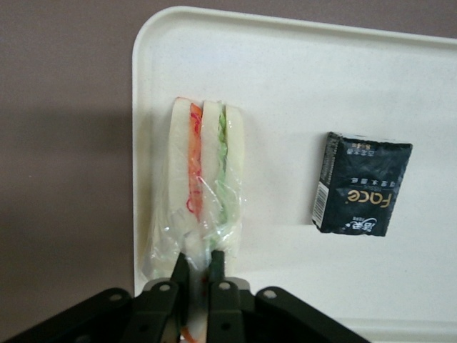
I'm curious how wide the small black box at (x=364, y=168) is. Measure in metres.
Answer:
About 0.060 m.
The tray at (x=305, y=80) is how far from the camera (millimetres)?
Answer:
About 209 mm.
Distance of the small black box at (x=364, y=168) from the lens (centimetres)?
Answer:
About 21.2 cm.
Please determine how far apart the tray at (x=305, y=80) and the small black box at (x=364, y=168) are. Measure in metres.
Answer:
About 0.081 m.
